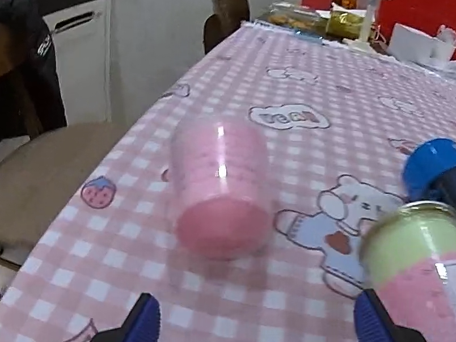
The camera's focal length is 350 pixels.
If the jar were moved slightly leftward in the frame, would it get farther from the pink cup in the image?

no

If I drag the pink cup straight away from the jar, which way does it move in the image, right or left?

left

